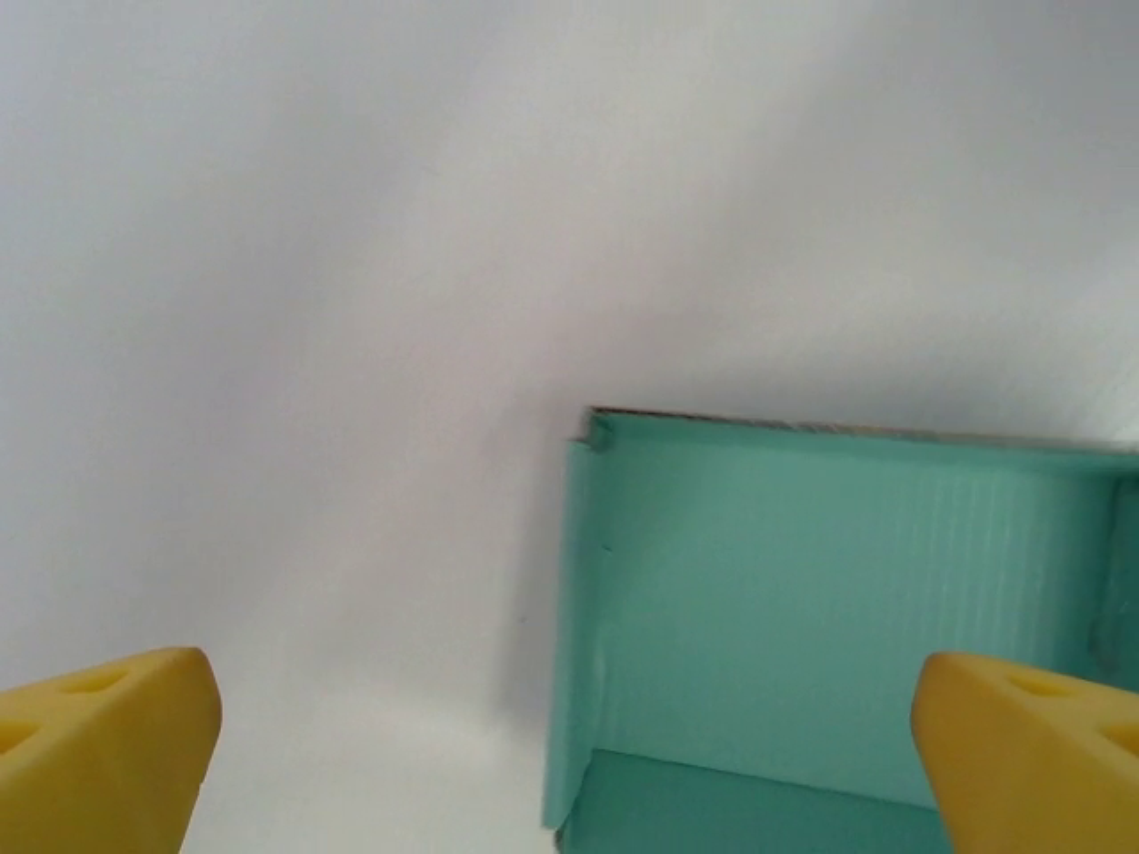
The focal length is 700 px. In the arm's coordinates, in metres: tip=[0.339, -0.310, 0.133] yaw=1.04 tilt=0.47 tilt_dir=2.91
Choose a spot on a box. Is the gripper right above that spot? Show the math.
Box: pixel (837, 623)
Spot straight below the gripper: (636, 539)
Offset right in the picture ≈ 0.058 m
Offset up in the picture ≈ -0.023 m
Picture right, in the arm's axes = (cos(yaw), sin(yaw)) = (cos(1.04), sin(1.04)) = (0.506, 0.862)
Picture up, in the arm's axes = (-sin(yaw), cos(yaw)) = (-0.862, 0.506)
Move = offset right · picture right + offset up · picture up = 0.058 · (0.506, 0.862) + (-0.023) · (-0.862, 0.506) = (0.049, 0.038) m
New position = tip + move = (0.339, -0.310) + (0.049, 0.038) = (0.388, -0.272) m
Distance to move = √(0.049² + 0.038²) = 0.062 m
Lined up (within 0.02 m)? 0.062 ≥ 0.02, so no
